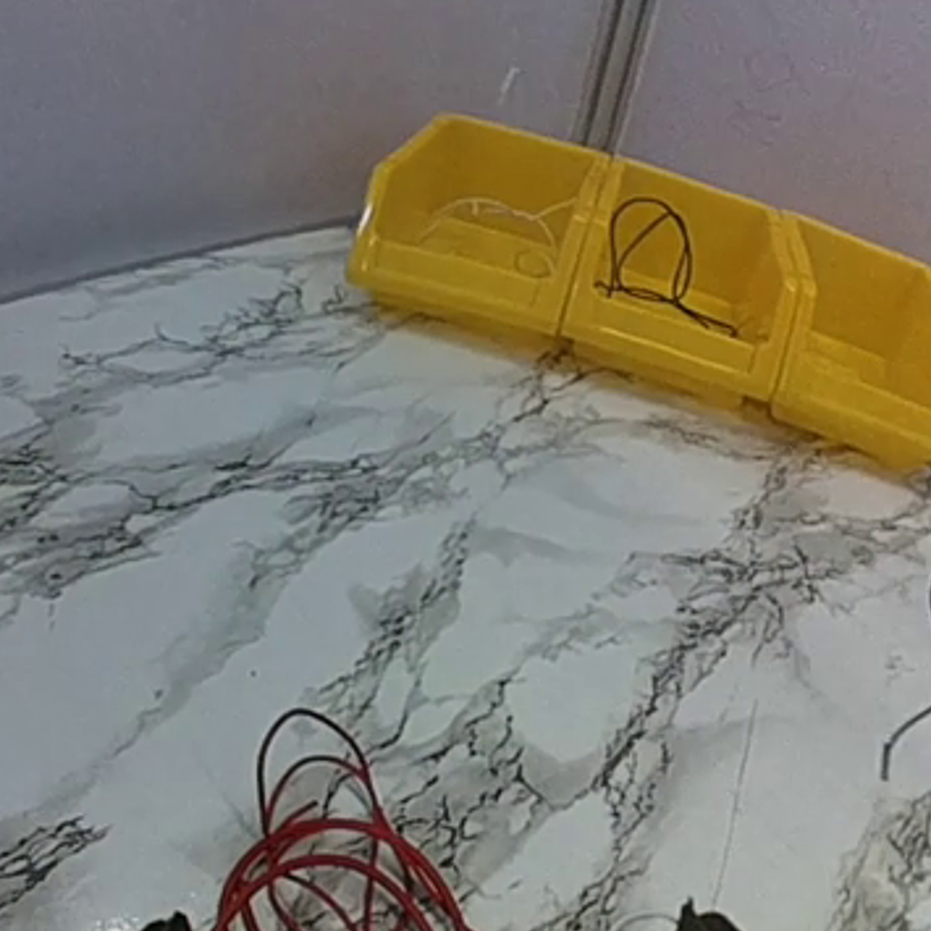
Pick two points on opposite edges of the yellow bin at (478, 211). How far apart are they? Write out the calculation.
Physical size: about 11.9 cm
Opposite edges: (367, 194), (578, 249)
Size in pixels = sqrt((578 - 367)^2 + (249 - 194)^2) = 218 px
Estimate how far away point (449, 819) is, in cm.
27.1
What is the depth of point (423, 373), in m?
0.46
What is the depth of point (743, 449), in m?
0.46
